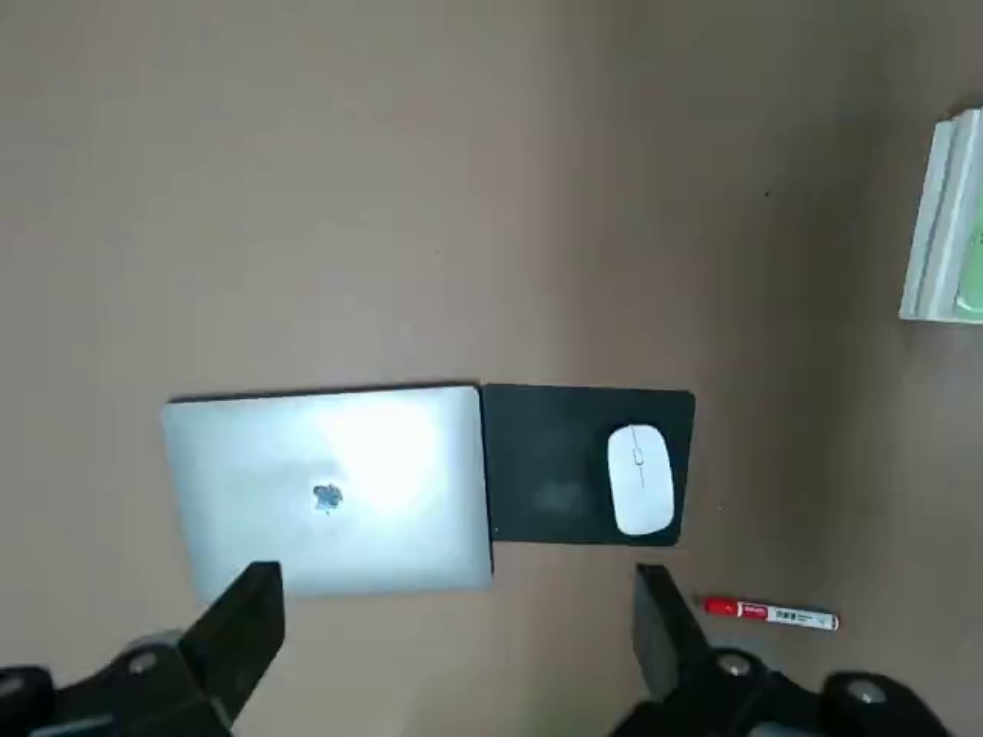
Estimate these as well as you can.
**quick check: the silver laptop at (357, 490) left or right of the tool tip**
left

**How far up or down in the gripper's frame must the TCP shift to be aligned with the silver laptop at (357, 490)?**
113 mm down

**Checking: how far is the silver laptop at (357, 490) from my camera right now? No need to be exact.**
roughly 580 mm

